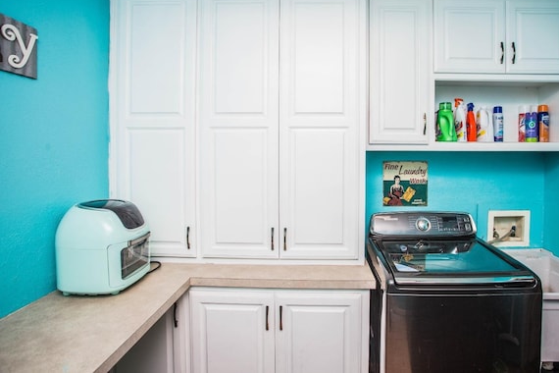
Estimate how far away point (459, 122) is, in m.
1.840
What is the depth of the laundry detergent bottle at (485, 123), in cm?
182.2
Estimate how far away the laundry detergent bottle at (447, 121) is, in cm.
177.2
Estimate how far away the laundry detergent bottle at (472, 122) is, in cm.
179.7
